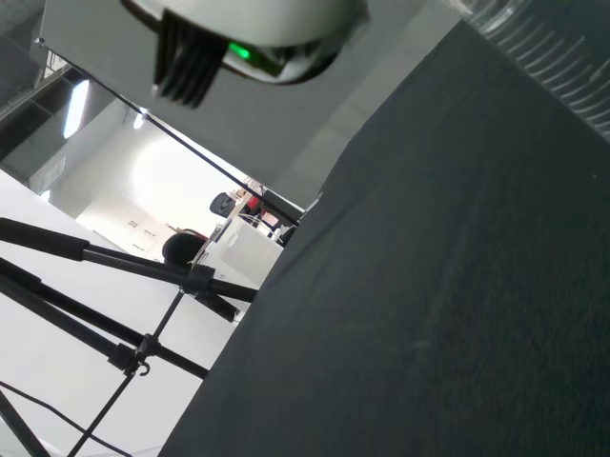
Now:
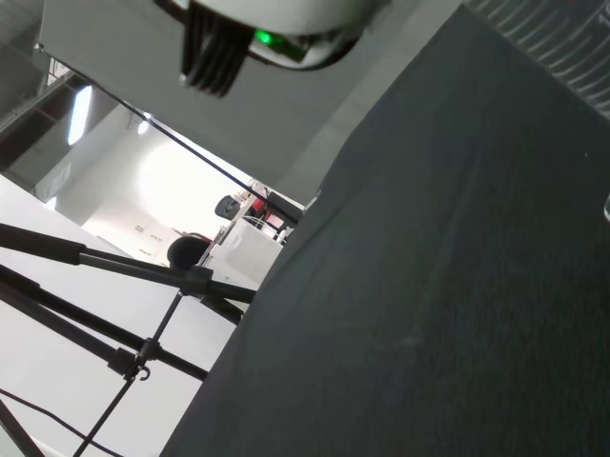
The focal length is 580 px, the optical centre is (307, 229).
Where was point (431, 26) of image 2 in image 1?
[432, 30]
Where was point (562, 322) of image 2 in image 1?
[574, 331]
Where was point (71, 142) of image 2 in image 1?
[66, 135]
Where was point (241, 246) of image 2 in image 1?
[237, 243]
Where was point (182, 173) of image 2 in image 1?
[177, 169]
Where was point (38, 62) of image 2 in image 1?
[35, 55]
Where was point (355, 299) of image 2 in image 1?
[363, 302]
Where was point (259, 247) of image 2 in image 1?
[256, 245]
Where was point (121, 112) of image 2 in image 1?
[118, 107]
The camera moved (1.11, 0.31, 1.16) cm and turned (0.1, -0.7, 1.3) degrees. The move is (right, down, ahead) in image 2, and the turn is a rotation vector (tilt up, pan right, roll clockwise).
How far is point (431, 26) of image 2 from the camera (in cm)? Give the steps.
Same point in image 1: (432, 30)
Lens distortion: small
Without the rotation = (432, 30) rotated by (-0.1, 0.7, -1.3) degrees = (435, 28)
Parallax in x = 435 - 431 = 4 px, too small to triangulate
Depth ≈ 155.4 cm
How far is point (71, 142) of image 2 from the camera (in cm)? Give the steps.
Same point in image 1: (66, 135)
Lens distortion: small
Without the rotation = (66, 135) rotated by (-0.1, 0.7, -1.3) degrees = (72, 142)
Parallax in x = 72 - 71 = 1 px, too small to triangulate
Depth ≈ 637.9 cm
